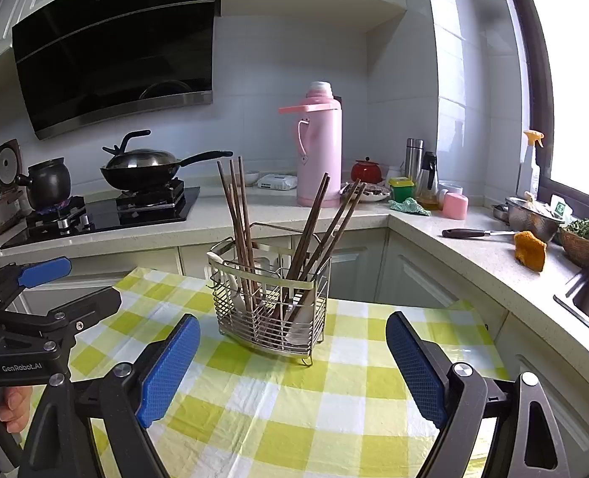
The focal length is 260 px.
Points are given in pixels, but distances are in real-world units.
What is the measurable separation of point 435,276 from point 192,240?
0.603 meters

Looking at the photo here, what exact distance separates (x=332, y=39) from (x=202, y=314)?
1.304m

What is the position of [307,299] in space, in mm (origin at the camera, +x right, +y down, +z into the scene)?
(18, 79, 336)

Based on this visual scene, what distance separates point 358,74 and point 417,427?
1385 mm

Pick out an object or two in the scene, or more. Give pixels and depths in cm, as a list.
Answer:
- pink flask (318, 143): 68.5 cm
- black wok (144, 168): 67.6 cm

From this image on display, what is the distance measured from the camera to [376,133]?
1.122 meters

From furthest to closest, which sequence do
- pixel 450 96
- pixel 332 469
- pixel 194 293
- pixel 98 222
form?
pixel 450 96, pixel 98 222, pixel 194 293, pixel 332 469

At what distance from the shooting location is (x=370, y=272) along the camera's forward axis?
80.3cm

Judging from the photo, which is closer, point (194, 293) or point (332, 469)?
point (332, 469)

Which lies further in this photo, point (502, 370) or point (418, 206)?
point (418, 206)

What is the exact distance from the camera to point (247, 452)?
0.210m

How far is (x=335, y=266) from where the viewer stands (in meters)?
0.761

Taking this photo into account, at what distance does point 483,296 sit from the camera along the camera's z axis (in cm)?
41.8

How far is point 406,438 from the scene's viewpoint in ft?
0.713

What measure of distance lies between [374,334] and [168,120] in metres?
1.140

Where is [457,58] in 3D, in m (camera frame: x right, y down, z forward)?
(0.614, -0.692, 0.656)

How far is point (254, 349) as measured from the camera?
1.221ft

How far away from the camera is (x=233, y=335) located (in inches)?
14.35
